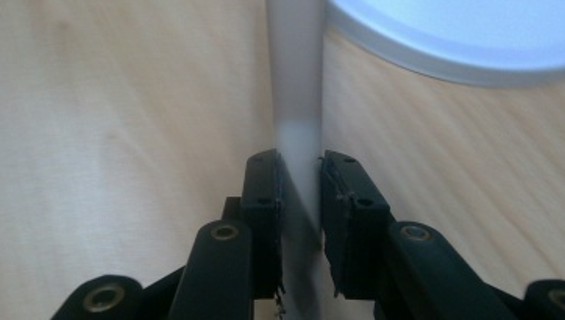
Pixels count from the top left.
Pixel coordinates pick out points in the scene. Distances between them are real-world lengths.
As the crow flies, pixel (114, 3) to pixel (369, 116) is 123 mm.
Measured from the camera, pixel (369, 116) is 145 mm away.
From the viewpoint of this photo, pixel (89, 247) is 114 mm away.
